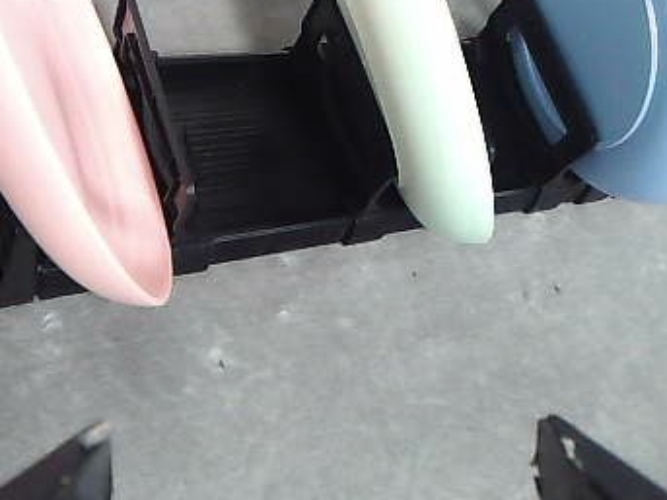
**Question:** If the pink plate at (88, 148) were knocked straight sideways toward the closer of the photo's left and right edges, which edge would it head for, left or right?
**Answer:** left

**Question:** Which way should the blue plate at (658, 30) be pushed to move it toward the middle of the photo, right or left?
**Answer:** left

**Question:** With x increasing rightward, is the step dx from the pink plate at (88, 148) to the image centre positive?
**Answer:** yes

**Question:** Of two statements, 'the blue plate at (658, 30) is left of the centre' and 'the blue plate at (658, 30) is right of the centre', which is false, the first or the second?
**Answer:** the first

